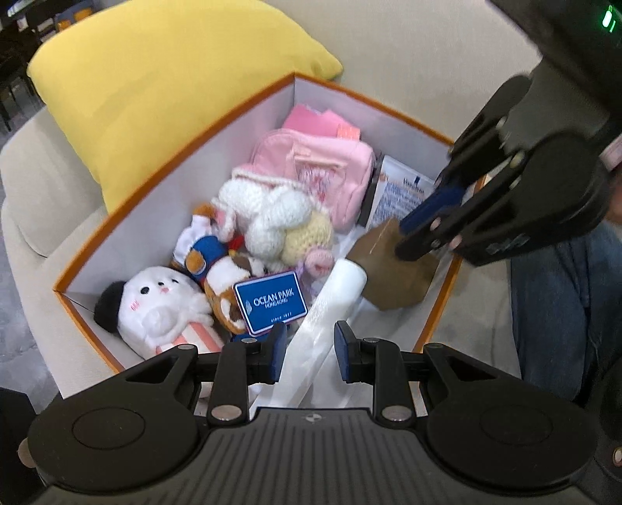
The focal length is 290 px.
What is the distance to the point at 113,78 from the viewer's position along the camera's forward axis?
0.235 meters

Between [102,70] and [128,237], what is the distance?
25.7 centimetres

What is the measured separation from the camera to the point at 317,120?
0.806 ft

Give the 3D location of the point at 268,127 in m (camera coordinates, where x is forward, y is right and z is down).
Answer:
(0.260, -0.047, -0.132)

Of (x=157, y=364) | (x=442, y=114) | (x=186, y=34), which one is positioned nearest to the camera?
(x=157, y=364)

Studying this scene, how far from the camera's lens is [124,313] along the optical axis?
0.537 ft

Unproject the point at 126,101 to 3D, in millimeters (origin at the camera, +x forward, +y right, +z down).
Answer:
(249, -222, -190)

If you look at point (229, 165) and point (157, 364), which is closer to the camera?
point (157, 364)

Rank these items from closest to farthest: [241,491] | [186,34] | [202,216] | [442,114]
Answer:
[241,491], [202,216], [186,34], [442,114]

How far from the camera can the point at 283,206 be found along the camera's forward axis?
215mm

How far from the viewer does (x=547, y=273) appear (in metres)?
0.260

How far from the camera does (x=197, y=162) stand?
22.0cm

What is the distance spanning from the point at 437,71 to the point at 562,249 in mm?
315

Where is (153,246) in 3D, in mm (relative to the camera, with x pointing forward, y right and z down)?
(208, -130, -13)

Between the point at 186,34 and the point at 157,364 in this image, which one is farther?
the point at 186,34

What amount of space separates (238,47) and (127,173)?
0.784ft

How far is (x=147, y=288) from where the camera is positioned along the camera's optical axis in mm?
178

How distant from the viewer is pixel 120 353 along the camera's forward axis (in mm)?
150

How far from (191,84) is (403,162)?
0.906 feet

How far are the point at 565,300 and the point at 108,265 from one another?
1.443ft

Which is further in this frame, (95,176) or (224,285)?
(95,176)

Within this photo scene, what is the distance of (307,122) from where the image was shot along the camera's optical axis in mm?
249

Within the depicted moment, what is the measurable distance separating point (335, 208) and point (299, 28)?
33.9cm
